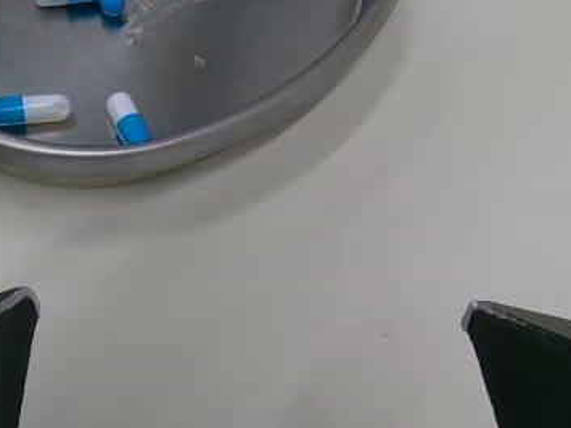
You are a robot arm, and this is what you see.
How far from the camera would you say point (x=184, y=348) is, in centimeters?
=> 14.7 centimeters
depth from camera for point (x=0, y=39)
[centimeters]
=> 18.0 centimeters
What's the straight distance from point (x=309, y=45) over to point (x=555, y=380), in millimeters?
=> 150 millimeters
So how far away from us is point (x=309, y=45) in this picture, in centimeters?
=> 20.8 centimeters
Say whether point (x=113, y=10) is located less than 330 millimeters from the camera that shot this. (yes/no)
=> Yes
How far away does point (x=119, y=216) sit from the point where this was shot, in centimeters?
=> 16.2 centimeters
